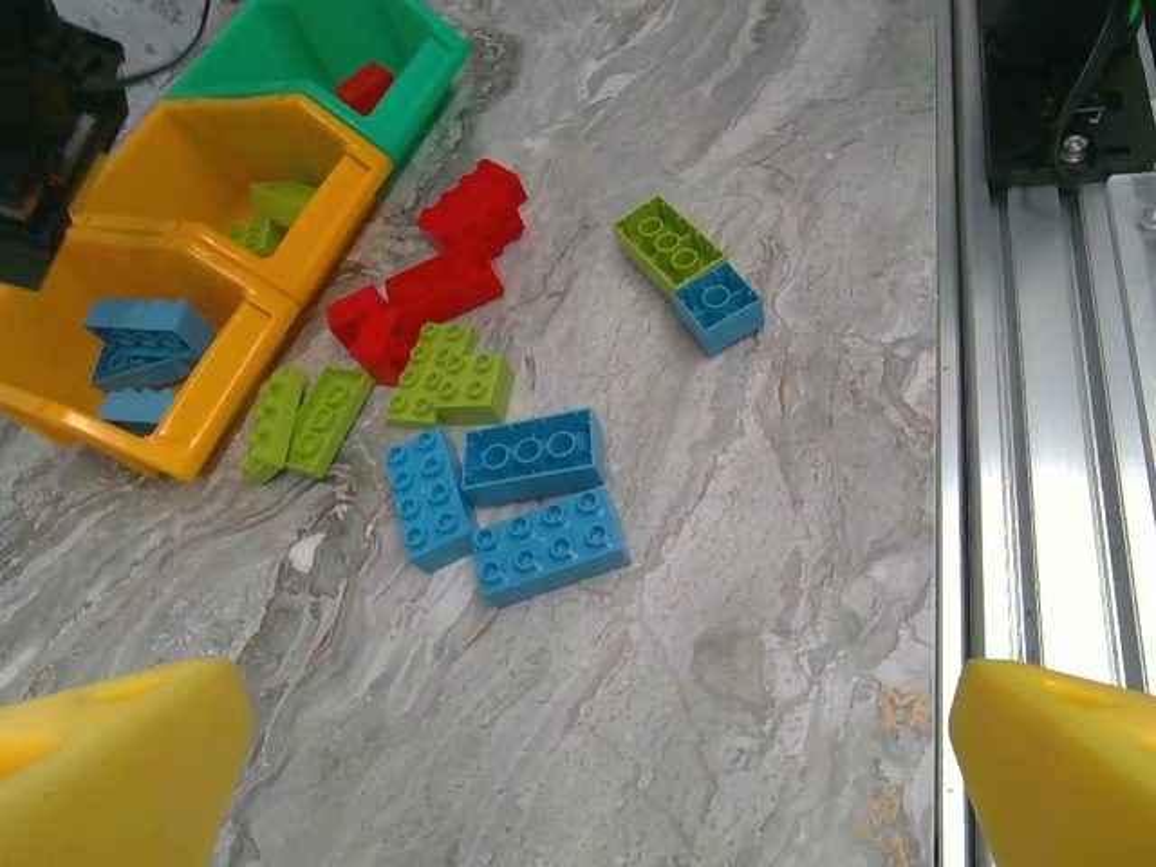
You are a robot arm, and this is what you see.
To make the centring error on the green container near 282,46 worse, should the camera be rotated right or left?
right
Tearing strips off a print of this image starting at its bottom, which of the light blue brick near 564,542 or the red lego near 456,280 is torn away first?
the light blue brick
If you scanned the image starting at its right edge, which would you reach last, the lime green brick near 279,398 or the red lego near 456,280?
the lime green brick
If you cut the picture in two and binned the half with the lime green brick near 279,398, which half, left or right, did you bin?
left
